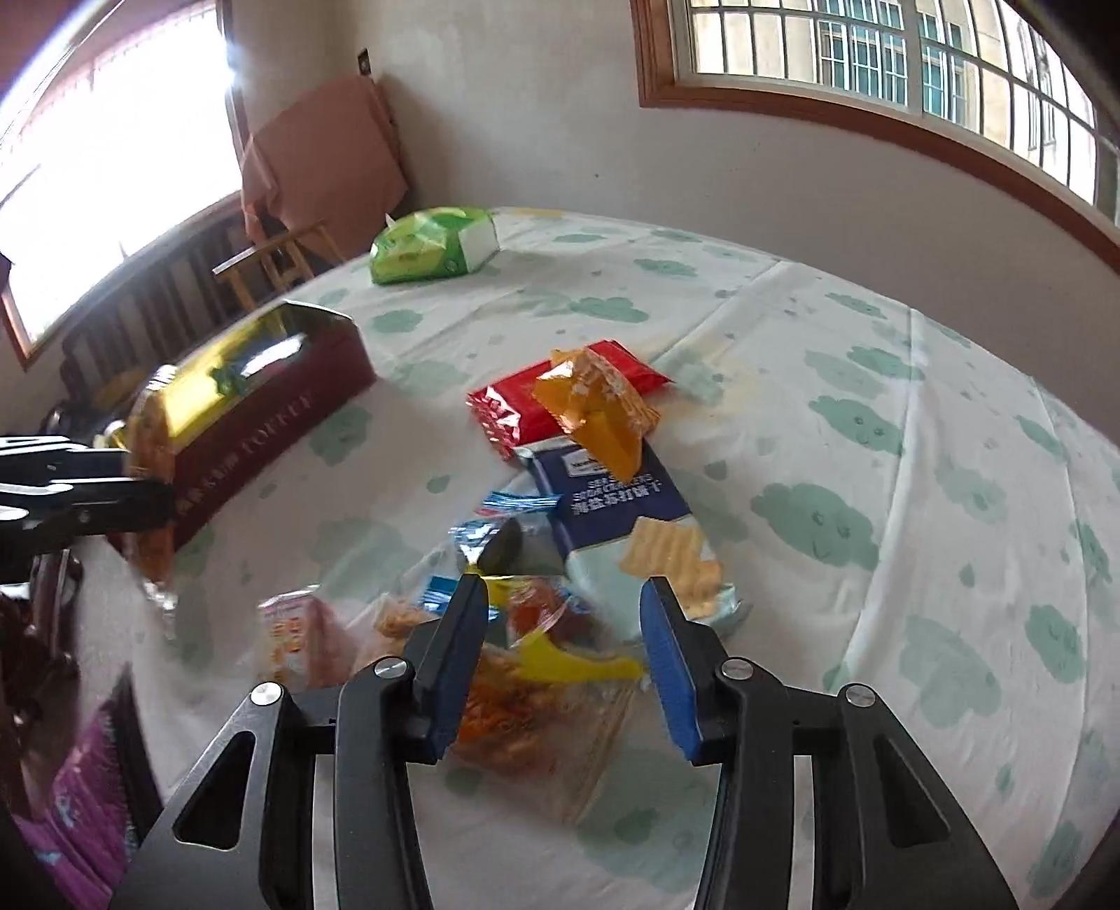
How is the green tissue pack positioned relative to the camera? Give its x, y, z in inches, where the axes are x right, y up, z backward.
(-4.8, 9.7, -15.7)
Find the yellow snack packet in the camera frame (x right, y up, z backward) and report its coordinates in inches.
(0.5, 1.2, -7.3)
